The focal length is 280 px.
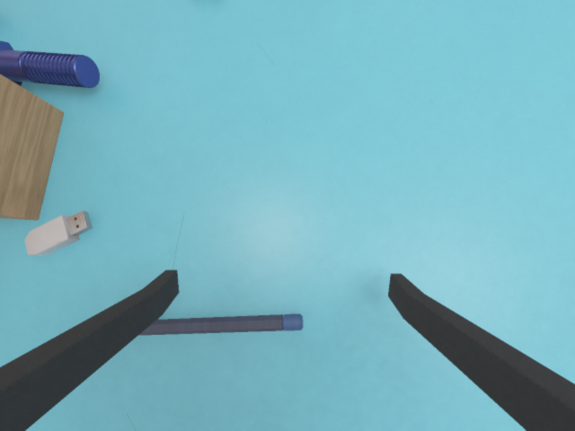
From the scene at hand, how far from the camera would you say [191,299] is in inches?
6.34

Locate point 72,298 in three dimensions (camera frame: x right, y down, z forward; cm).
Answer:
(-13.2, 5.1, 17.1)

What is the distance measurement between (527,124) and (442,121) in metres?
0.044

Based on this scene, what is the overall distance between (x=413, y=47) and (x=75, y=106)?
0.761ft

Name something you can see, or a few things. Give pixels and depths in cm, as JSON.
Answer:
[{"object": "bolt", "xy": [48, 67], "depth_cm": 17.9}, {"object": "plug", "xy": [57, 233], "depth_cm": 17.1}, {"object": "pencil", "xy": [225, 324], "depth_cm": 14.8}]

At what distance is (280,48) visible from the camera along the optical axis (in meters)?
0.185

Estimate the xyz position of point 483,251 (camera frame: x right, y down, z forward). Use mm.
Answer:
(102, 19, 144)

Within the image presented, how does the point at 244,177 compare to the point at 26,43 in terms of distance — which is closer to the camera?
the point at 244,177

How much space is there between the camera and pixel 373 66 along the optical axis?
0.173 metres

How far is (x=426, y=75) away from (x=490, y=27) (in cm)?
4.8

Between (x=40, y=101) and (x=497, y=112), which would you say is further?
(x=40, y=101)

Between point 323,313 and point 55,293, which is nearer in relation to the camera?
point 323,313

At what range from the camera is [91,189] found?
184 mm

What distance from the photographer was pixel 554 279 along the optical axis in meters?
0.137

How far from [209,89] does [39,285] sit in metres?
0.166

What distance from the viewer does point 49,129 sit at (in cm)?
18.9

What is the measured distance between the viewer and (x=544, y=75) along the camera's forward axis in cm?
15.7

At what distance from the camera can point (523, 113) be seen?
155mm
